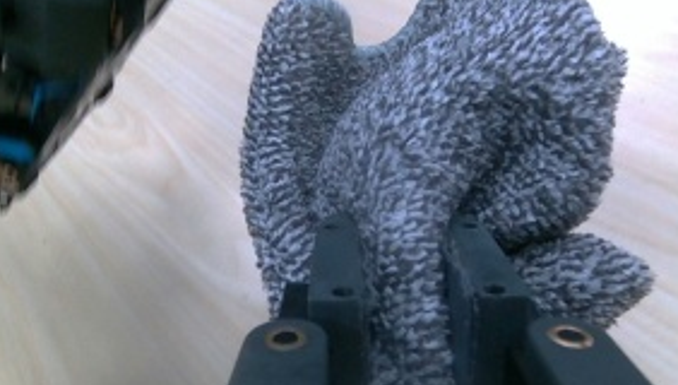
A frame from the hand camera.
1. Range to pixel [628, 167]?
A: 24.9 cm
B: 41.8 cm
A
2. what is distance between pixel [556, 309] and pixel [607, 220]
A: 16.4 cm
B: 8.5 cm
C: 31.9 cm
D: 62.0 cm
A
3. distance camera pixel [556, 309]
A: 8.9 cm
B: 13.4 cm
A
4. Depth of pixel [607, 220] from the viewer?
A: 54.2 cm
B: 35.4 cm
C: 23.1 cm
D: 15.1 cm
C
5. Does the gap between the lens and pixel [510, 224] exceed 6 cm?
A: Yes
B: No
A
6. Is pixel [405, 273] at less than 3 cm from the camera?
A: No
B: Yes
A
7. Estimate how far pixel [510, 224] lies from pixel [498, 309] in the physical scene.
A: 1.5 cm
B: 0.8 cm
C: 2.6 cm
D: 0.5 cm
C
